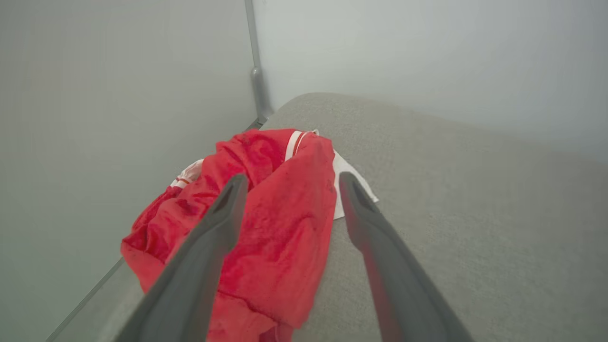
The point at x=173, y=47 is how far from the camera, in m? 0.478 m
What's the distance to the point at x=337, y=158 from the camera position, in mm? 311 mm
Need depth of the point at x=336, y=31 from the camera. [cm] 55.5 cm
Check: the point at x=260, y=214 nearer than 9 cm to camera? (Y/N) N
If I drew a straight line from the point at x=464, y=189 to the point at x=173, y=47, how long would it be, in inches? 22.7 in
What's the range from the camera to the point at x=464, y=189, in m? 0.278 m
